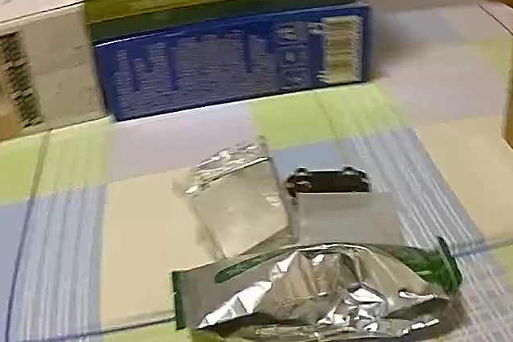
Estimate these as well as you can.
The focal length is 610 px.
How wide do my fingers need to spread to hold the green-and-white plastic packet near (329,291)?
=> 0.061 metres.
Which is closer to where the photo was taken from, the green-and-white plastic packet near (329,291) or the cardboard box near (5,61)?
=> The green-and-white plastic packet.
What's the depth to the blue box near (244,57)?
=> 0.583 metres.
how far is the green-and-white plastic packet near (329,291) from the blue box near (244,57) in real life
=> 0.306 metres.
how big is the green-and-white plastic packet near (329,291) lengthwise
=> 0.183 metres.
